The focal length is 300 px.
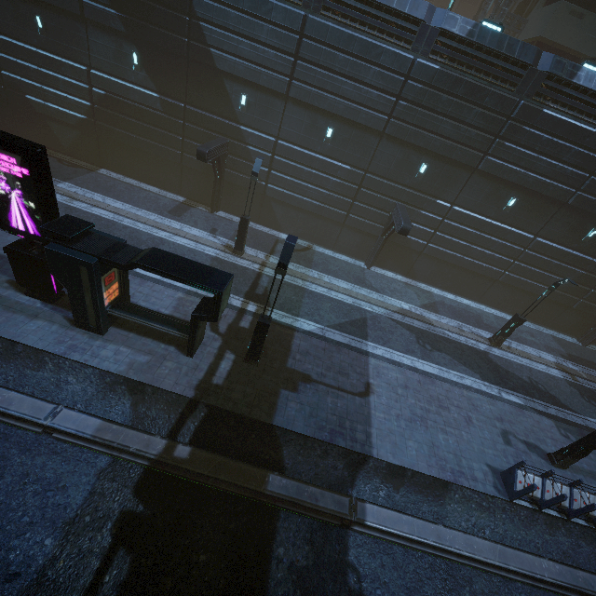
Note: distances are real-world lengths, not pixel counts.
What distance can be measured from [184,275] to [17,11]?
69.8 feet

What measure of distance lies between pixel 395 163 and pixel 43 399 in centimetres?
2042

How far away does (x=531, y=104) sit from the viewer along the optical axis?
15.7m

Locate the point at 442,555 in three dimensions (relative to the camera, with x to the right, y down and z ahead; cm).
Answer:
(487, 866, 1002)

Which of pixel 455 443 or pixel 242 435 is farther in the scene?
pixel 455 443

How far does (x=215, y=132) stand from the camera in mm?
19141

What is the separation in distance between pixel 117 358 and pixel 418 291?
62.3 feet

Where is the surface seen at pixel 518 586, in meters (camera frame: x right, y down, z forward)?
(7.52, 9.85, 10.18)

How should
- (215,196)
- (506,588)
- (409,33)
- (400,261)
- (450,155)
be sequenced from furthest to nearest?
(400,261)
(215,196)
(450,155)
(409,33)
(506,588)

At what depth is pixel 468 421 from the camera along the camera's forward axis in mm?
13695

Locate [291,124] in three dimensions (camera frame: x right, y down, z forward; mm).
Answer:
(-369, -10591, 18172)

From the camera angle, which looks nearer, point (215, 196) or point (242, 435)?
point (242, 435)

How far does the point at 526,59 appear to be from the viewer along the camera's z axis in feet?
49.8

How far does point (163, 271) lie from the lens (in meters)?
9.53

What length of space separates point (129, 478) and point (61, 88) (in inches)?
917

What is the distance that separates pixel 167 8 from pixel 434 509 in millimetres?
26577

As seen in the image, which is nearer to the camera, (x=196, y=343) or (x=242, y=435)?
(x=242, y=435)

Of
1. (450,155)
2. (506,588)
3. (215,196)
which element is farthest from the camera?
(215,196)

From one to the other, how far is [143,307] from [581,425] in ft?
74.1

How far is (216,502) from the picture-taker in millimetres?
9430

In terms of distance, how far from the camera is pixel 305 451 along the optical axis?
10.9m

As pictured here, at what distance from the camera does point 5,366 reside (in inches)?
405

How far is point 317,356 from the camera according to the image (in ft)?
45.8
